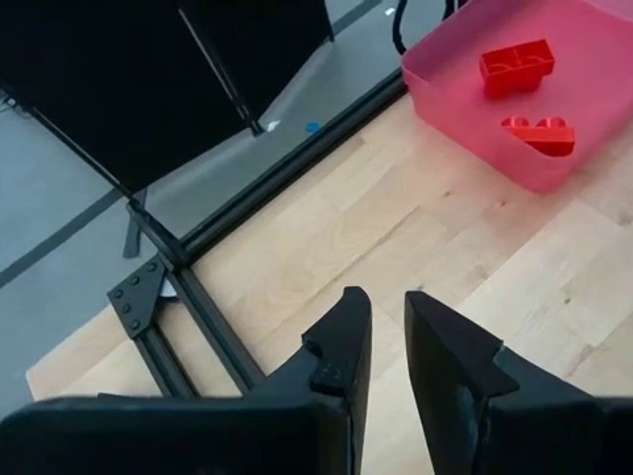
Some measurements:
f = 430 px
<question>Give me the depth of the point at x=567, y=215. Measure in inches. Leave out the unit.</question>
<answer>14.4</answer>
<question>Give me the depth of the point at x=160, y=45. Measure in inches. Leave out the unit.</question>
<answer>55.9</answer>
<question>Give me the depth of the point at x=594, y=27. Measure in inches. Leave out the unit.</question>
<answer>17.5</answer>
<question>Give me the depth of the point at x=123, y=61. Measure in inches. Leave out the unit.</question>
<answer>53.7</answer>
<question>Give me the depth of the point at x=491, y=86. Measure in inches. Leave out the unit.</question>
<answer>16.4</answer>
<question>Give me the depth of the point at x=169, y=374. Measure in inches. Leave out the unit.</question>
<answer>15.7</answer>
